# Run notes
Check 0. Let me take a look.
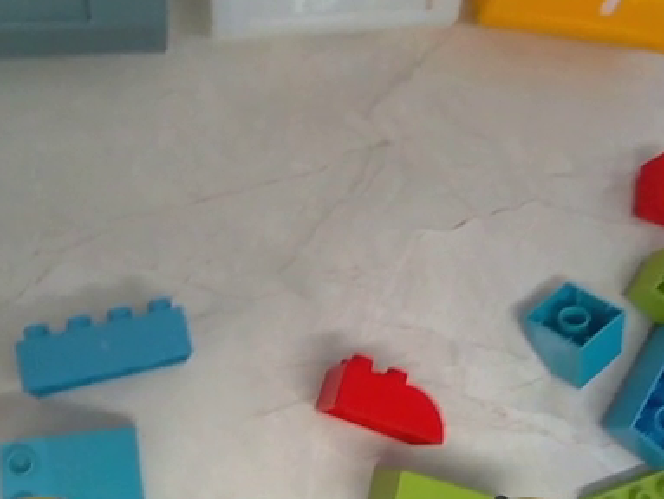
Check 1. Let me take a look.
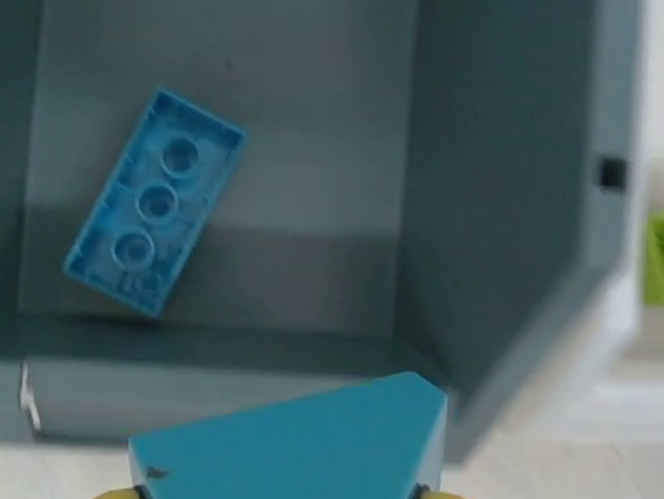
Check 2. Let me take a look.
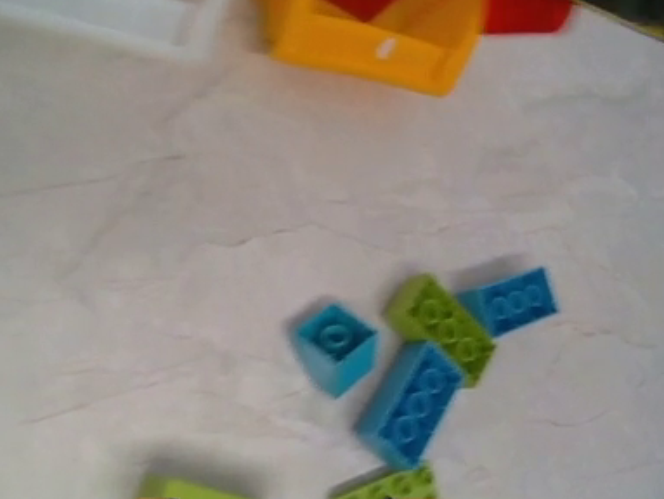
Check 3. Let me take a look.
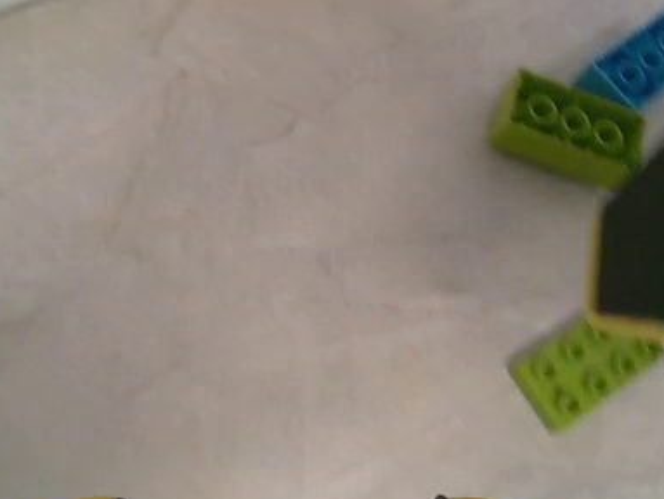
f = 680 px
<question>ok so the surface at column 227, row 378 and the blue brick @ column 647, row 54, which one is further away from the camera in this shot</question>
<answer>blue brick @ column 647, row 54</answer>
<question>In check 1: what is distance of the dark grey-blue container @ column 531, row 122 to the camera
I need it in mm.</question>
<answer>157</answer>
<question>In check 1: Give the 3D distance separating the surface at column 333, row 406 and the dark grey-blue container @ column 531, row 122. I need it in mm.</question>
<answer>92</answer>
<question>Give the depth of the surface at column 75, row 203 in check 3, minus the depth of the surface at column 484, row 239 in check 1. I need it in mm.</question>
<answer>100</answer>
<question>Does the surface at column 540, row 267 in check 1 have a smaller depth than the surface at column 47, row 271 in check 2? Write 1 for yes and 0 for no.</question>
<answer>1</answer>
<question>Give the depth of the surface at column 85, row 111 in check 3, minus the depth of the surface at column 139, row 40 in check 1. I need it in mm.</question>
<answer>60</answer>
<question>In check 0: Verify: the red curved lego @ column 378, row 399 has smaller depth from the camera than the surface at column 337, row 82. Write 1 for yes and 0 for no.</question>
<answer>1</answer>
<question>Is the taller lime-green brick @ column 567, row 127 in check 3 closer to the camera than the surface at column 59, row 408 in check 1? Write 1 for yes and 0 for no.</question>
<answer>0</answer>
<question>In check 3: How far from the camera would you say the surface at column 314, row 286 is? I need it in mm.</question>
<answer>284</answer>
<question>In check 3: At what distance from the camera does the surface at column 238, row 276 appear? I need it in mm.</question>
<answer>278</answer>
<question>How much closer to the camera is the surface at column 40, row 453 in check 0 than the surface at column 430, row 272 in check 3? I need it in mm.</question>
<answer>73</answer>
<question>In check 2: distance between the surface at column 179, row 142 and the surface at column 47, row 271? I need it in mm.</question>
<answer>95</answer>
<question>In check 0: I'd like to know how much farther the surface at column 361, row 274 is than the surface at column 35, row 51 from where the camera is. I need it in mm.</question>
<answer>47</answer>
